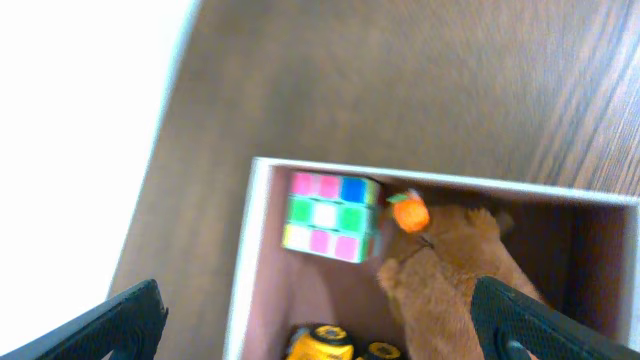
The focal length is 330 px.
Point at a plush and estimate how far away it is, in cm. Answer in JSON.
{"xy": [438, 258], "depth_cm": 16.7}
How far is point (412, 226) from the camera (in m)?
0.18
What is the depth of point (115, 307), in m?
0.07
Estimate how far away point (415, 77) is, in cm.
26.4
